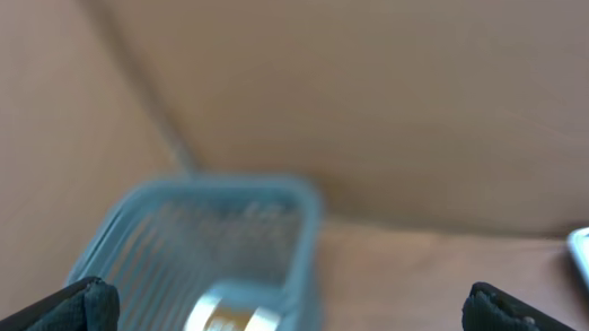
The spot at (112, 27) sits 575 millimetres from the camera.
Depth-wise, of the spot at (53, 266) and the spot at (114, 63), the nearer is the spot at (53, 266).
Relative to the camera, the spot at (8, 52) sits at a depth of 483 millimetres.
Going straight from the spot at (114, 63) to the spot at (47, 316) covers 654 millimetres.
Taking the spot at (565, 86) as the reference, the spot at (358, 305) is farther away by 182 millimetres.
The spot at (47, 316) appears at a camera distance of 71 millimetres.
Measured in 3D, the distance from the spot at (358, 305) to the spot at (53, 266) is 487 millimetres.
A straight line from the spot at (112, 27) to the spot at (8, 52) would be 149 millimetres long.
